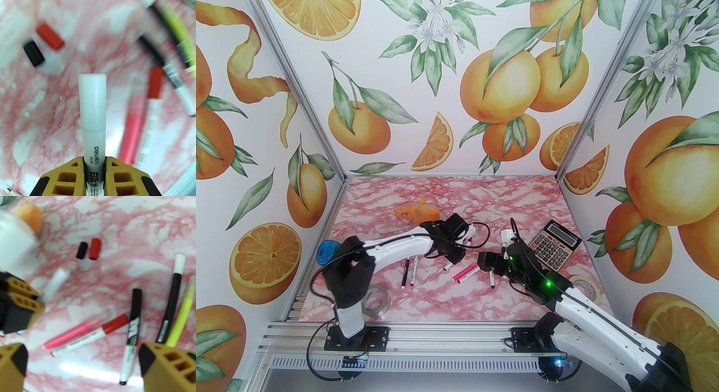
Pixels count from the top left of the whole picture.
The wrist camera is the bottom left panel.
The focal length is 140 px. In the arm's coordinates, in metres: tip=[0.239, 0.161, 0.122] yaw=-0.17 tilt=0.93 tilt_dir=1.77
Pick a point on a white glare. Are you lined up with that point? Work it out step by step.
White glare: at (87, 368)
Spot straight below the gripper: (121, 343)
Gap right in the picture ≈ -0.056 m
Gap up in the picture ≈ -0.043 m
Picture right, in the arm's axes = (cos(yaw), sin(yaw)) = (cos(-0.17), sin(-0.17)) = (0.986, -0.169)
Picture up, in the arm's axes = (-sin(yaw), cos(yaw)) = (0.169, 0.986)
Move = gap right · picture right + gap up · picture up = -0.056 · (0.986, -0.169) + (-0.043) · (0.169, 0.986) = (-0.062, -0.033) m
Target = tip + move = (0.239, 0.161) + (-0.062, -0.033) = (0.177, 0.128) m
Distance to move = √((-0.062)² + (-0.033)²) = 0.070 m
Lined up (within 0.02 m)? 0.070 ≥ 0.02, so no
